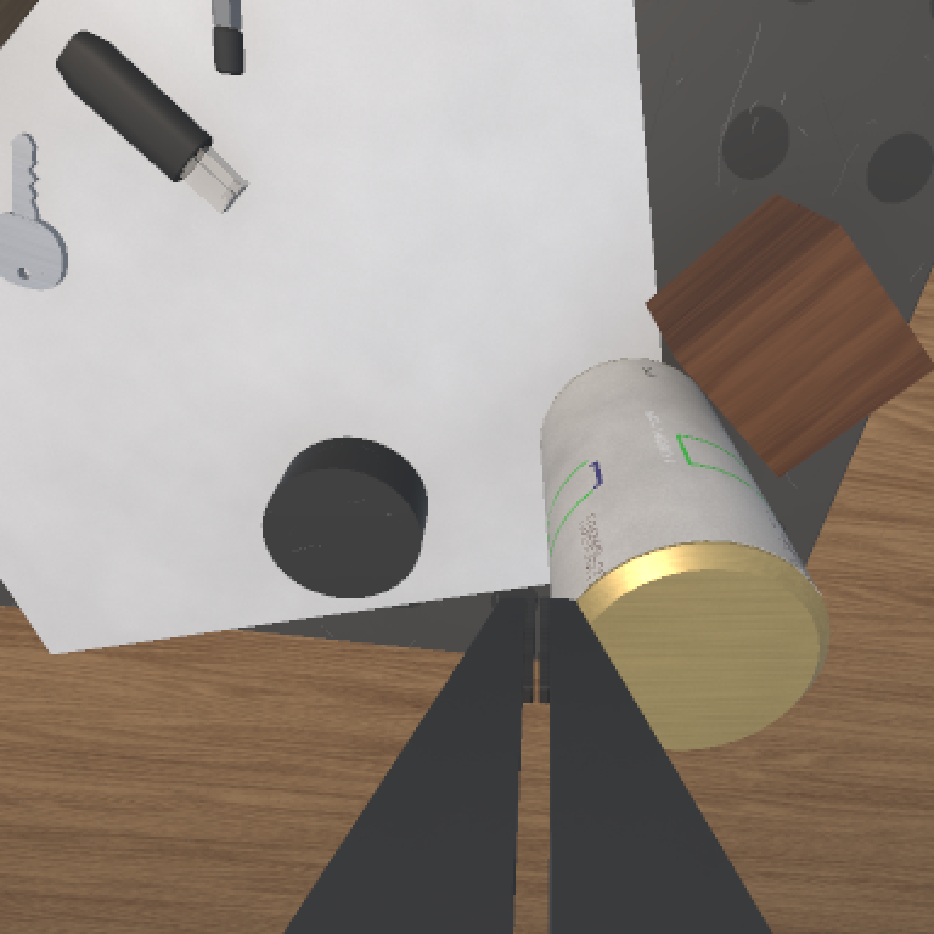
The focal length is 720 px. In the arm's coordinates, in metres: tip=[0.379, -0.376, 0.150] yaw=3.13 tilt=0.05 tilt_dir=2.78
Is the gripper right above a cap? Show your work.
Cap: pixel (346, 519)
Spot straight below the gripper: (528, 392)
Offset right in the image ≈ -0.067 m
Offset up in the image ≈ -0.040 m
Image right, in the arm's axes = (cos(yaw), sin(yaw)) = (cos(3.13), sin(3.13)) = (-1.000, 0.012)
Image up, in the arm's axes = (-sin(yaw), cos(yaw)) = (-0.012, -1.000)
Move = offset right · image right + offset up · image up = -0.067 · (-1.000, 0.012) + (-0.040) · (-0.012, -1.000) = (0.067, 0.039) m
Target = tip + move = (0.379, -0.376) + (0.067, 0.039) = (0.446, -0.337) m
Length of the move = √(0.067² + 0.039²) = 0.078 m
Lined up (within 0.02 m)? 0.078 ≥ 0.02, so no
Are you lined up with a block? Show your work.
Block: pixel (789, 332)
Spot straight below the gripper: (528, 392)
Offset right in the image ≈ 0.073 m
Offset up in the image ≈ 0.041 m
Image right, in the arm's axes = (cos(yaw), sin(yaw)) = (cos(3.13), sin(3.13)) = (-1.000, 0.012)
Image up, in the arm's axes = (-sin(yaw), cos(yaw)) = (-0.012, -1.000)
Move = offset right · image right + offset up · image up = 0.073 · (-1.000, 0.012) + 0.041 · (-0.012, -1.000) = (-0.073, -0.040) m
Target = tip + move = (0.379, -0.376) + (-0.073, -0.040) = (0.306, -0.416) m
Length of the move = √((-0.073)² + (-0.040)²) = 0.083 m
Lined up (within 0.02 m)? 0.083 ≥ 0.02, so no
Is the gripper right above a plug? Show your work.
Plug: pixel (147, 117)
Spot straight below the gripper: (528, 392)
Offset right in the image ≈ -0.112 m
Offset up in the image ≈ 0.092 m
Image right, in the arm's axes = (cos(yaw), sin(yaw)) = (cos(3.13), sin(3.13)) = (-1.000, 0.012)
Image up, in the arm's axes = (-sin(yaw), cos(yaw)) = (-0.012, -1.000)
Move = offset right · image right + offset up · image up = -0.112 · (-1.000, 0.012) + 0.092 · (-0.012, -1.000) = (0.111, -0.093) m
Target = tip + move = (0.379, -0.376) + (0.111, -0.093) = (0.490, -0.469) m
Length of the move = √(0.111² + (-0.093)²) = 0.145 m
Lined up (within 0.02 m)? 0.145 ≥ 0.02, so no
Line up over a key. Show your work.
Key: pixel (25, 229)
Spot straight below the gripper: (528, 392)
Offset right in the image ≈ -0.163 m
Offset up in the image ≈ 0.058 m
Image right, in the arm's axes = (cos(yaw), sin(yaw)) = (cos(3.13), sin(3.13)) = (-1.000, 0.012)
Image up, in the arm's axes = (-sin(yaw), cos(yaw)) = (-0.012, -1.000)
Move = offset right · image right + offset up · image up = -0.163 · (-1.000, 0.012) + 0.058 · (-0.012, -1.000) = (0.162, -0.060) m
Target = tip + move = (0.379, -0.376) + (0.162, -0.060) = (0.541, -0.436) m
Length of the move = √(0.162² + (-0.060)²) = 0.173 m
Already lined up (within 0.02 m)? 0.173 ≥ 0.02, so no
